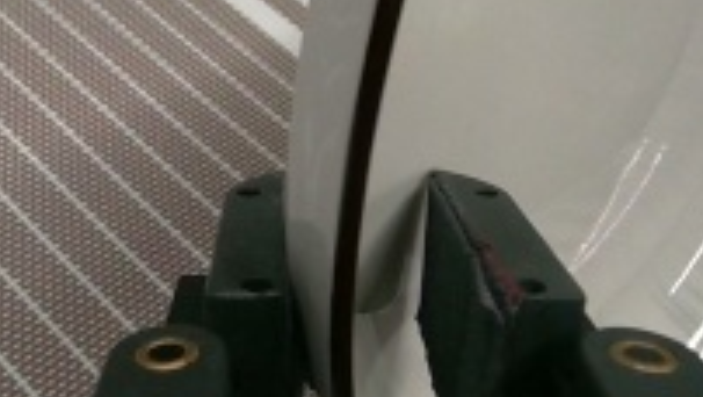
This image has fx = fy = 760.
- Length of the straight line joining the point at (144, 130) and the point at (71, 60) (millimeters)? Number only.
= 32
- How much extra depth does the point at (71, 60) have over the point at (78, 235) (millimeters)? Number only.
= 33
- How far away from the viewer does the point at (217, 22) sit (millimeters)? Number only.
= 238
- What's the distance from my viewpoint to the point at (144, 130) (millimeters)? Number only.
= 202
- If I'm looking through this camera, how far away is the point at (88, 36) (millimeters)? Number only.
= 217
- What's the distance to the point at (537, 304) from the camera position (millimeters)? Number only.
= 73
